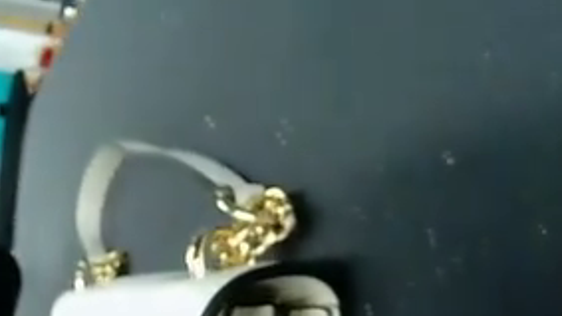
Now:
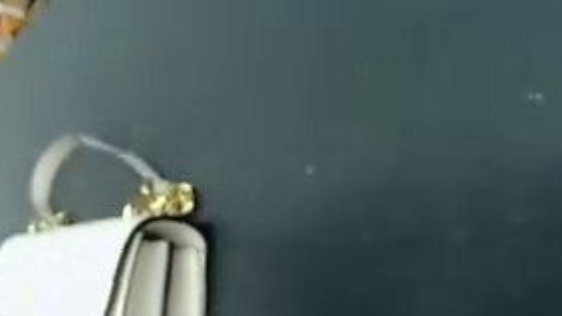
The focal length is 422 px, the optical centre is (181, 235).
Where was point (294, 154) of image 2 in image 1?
[523, 106]
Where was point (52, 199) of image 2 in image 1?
[104, 234]
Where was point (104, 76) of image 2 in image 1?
[156, 60]
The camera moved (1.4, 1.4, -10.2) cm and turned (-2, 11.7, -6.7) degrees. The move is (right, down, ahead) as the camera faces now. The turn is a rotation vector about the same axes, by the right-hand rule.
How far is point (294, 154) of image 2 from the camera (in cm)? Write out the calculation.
Same point in image 1: (523, 106)
Lens distortion: too large to triangulate
Depth ≈ 18.5 cm
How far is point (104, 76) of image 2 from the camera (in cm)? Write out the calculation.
Same point in image 1: (156, 60)
Lens distortion: too large to triangulate
Depth ≈ 34.1 cm
